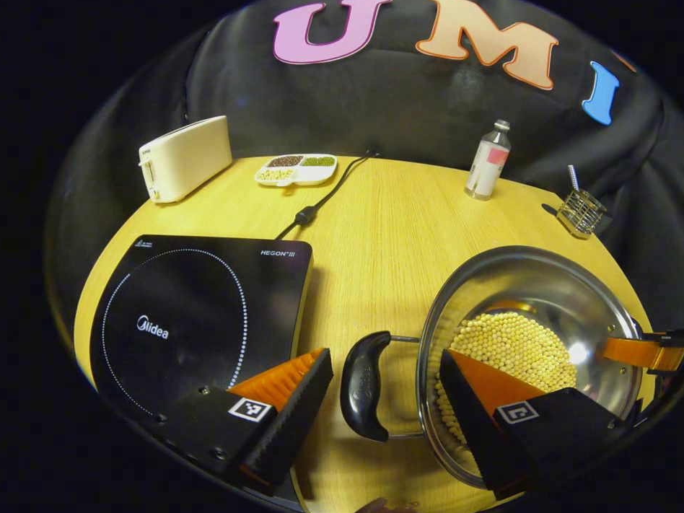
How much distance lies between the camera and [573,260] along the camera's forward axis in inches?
10.26

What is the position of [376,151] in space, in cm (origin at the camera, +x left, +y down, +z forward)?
(-7.7, -30.5, 52.8)

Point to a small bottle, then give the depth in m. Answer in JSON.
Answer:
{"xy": [488, 161], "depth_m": 0.327}

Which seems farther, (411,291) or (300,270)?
(411,291)

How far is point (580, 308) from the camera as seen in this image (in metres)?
0.144

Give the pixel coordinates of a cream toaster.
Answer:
(184, 158)

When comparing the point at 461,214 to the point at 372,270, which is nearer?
the point at 372,270

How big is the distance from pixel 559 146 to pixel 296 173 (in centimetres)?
68.7

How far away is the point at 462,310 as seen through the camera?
181 millimetres

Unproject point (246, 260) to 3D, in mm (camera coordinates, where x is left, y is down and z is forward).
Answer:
(86, 4, 193)

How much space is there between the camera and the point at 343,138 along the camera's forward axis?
520 millimetres

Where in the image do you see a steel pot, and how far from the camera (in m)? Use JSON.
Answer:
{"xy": [547, 284], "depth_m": 0.170}

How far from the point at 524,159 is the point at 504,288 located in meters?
0.518

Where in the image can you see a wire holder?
[581, 211]

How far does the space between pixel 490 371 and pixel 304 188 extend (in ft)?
1.336

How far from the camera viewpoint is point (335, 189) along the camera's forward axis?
1.299 ft

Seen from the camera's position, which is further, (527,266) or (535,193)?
(535,193)

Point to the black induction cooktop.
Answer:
[193,320]

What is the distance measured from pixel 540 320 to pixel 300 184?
1.437 feet

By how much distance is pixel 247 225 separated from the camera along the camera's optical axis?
32.8cm

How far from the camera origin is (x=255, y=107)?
467mm

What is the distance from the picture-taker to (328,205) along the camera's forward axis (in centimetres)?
36.5
